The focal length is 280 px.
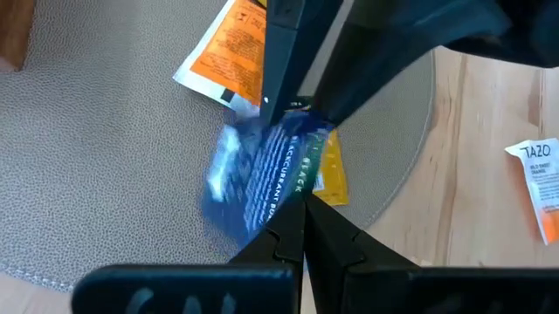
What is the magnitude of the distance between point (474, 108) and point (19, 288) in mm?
338

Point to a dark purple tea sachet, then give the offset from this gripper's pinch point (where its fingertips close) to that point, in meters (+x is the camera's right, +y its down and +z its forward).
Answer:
[266, 170], offset (-0.016, -0.015, 0.000)

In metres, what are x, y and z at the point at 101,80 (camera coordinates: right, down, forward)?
(-0.110, -0.049, 0.172)

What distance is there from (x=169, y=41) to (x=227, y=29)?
3.9cm

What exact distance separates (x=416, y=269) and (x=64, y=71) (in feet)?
0.685

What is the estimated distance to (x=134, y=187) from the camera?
16.3 cm

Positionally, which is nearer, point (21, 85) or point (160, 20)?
point (21, 85)

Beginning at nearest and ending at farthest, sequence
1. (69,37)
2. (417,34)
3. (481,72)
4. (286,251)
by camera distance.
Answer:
(286,251)
(417,34)
(69,37)
(481,72)

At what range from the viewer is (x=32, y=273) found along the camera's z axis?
142mm

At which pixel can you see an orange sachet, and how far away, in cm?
(231, 48), 18.8 cm

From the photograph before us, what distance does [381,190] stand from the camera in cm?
20.4

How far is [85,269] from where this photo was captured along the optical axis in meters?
0.148

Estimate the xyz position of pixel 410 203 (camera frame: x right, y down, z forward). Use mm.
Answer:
(95, 32, 208)

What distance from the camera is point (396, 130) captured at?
220mm

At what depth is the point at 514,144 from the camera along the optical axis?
0.251 metres

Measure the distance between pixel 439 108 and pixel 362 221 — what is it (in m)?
0.123

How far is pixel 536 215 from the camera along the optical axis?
0.777 ft

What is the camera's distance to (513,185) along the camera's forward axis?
0.785ft

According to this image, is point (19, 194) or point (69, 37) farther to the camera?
point (69, 37)
